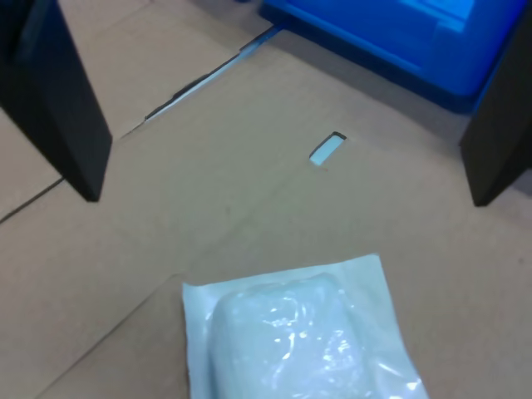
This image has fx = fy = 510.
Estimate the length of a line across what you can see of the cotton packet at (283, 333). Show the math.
Physical size ≈ 8.5 cm
Edges: (187, 340), (397, 326)
Apparent size = √((397 − 187)² + (340 − 326)²) = 210 px
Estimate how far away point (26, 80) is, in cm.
8.1
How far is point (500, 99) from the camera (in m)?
0.098
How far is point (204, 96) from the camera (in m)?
0.287
